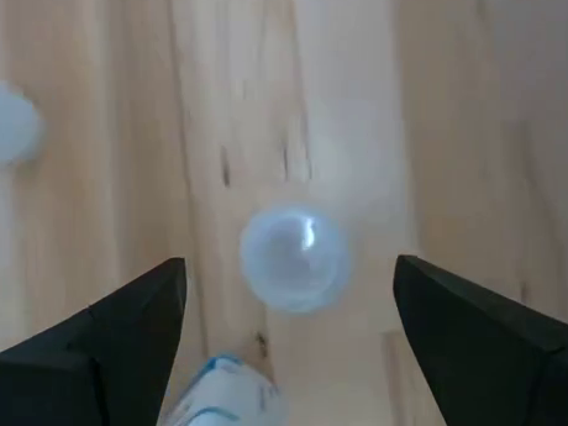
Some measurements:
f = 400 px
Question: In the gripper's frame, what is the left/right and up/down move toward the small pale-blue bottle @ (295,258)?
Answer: It's 9 mm right and 26 mm down in the gripper's frame.

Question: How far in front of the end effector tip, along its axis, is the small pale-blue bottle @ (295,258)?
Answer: Close to 59 mm.

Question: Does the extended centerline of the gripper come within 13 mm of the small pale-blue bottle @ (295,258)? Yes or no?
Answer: no

